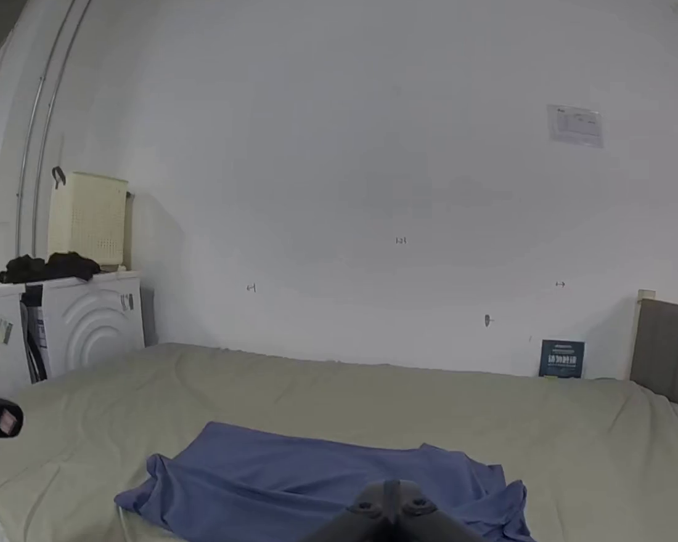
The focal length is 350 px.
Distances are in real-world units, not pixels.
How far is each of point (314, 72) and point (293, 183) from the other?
20.57 inches

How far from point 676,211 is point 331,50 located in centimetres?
160.7

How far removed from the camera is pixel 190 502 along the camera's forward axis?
1.402 ft

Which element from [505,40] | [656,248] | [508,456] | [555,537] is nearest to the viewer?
[555,537]

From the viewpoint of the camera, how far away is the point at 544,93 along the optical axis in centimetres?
113.1

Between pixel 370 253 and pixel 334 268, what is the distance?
0.510ft

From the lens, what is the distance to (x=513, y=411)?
0.758 metres

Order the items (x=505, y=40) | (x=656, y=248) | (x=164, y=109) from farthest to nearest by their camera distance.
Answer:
(x=164, y=109), (x=505, y=40), (x=656, y=248)

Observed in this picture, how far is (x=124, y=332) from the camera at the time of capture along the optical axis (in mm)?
1457

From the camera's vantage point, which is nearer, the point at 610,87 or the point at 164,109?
the point at 610,87

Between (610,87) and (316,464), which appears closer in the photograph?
(316,464)

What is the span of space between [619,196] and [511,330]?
0.699 meters

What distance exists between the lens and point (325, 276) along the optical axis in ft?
4.625

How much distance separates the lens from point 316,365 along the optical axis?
1.223 m

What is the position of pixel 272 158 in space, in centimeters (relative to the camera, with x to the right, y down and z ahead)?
(-29.8, -49.5, 149.1)

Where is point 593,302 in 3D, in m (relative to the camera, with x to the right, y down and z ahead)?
(0.948, 0.083, 1.077)

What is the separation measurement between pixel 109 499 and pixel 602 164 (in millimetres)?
1726

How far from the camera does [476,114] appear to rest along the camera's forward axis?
122.0 centimetres

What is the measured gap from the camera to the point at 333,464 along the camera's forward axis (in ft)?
1.780

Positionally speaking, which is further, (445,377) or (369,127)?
(369,127)

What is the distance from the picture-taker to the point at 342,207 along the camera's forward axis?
4.554ft

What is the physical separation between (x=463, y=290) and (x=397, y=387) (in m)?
0.477

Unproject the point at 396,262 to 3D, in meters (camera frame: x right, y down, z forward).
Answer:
(0.217, -0.034, 1.320)
